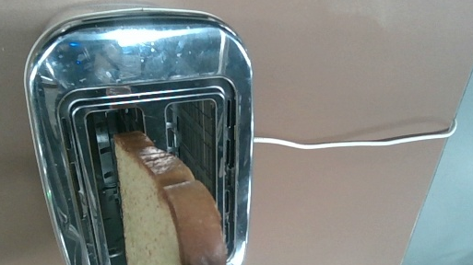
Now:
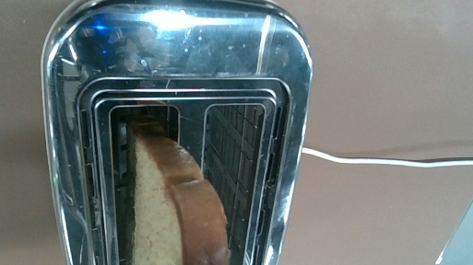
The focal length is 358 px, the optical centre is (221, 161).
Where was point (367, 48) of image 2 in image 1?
[315, 43]
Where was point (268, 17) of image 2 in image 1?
[207, 27]
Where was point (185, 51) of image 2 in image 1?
[142, 61]
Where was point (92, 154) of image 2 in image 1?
[74, 154]
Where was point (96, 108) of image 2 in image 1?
[73, 114]
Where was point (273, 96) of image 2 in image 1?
[221, 91]
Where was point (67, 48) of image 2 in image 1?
[45, 68]
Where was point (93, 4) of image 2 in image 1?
[63, 30]
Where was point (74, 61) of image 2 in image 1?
[52, 77]
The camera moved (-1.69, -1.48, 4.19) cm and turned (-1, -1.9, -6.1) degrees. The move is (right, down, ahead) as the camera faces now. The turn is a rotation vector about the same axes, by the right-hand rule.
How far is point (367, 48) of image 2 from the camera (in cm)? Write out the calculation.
In image 1: (315, 43)
Lens distortion: small
Without the rotation = (315, 43) rotated by (1, 1.9, 6.1) degrees = (341, 46)
Shift in x = 341 - 367 = -26 px
Pixels from centre = 341 - 221 = 120 px
Depth = (focal length · move right - pixels from centre · move ahead) / shift = (358 · (-1.69) - 120 · 4.19) / (-26) = (-605.02 - 502.8) / (-26) = -1107.82 / (-26) = 42.6 cm
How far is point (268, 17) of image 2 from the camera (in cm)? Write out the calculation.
In image 1: (207, 27)
Lens distortion: small
Without the rotation = (207, 27) rotated by (1, 1.9, 6.1) degrees = (234, 20)
Shift in x = 234 - 268 = -34 px
Pixels from centre = 234 - 221 = 13 px
Depth = (focal length · move right - pixels from centre · move ahead) / shift = (358 · (-1.69) - 13 · 4.19) / (-34) = (-605.02 - 54.47) / (-34) = -659.49 / (-34) = 19.4 cm
